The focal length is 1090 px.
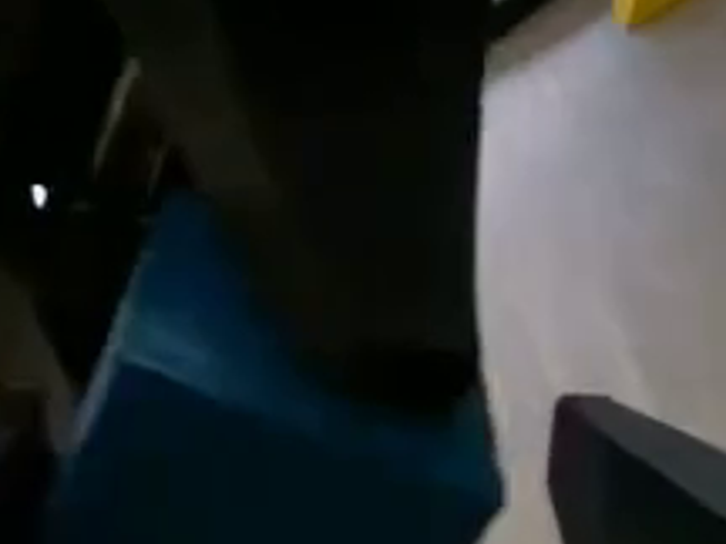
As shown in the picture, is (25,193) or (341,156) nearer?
(341,156)

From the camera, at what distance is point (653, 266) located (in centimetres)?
44.6

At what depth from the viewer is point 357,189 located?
8.8 cm

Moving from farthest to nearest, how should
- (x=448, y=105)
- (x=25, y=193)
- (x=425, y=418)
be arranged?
(x=25, y=193) > (x=448, y=105) > (x=425, y=418)

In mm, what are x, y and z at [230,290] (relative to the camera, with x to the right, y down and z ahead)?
(-10, 1, 84)

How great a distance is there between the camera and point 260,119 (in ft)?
0.29

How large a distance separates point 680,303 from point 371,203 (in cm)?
35.7

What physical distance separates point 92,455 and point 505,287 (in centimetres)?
42.7

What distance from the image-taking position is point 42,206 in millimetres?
152

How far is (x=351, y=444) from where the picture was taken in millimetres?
73

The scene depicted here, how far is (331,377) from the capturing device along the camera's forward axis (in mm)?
77

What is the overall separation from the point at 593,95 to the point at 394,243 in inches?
18.30

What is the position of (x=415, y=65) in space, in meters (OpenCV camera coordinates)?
(0.004, -0.019, 0.102)

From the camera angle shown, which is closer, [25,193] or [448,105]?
[448,105]

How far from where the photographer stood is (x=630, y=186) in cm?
48.0

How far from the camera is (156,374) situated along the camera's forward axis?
0.07 meters

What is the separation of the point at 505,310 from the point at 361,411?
1.352ft

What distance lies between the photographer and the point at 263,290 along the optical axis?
0.08 metres

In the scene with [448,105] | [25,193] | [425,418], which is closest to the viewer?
[425,418]

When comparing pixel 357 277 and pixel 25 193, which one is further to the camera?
pixel 25 193

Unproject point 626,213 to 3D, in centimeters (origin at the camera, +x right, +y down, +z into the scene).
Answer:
(10.5, -2.4, 47.2)

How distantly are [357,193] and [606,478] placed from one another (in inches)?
1.31
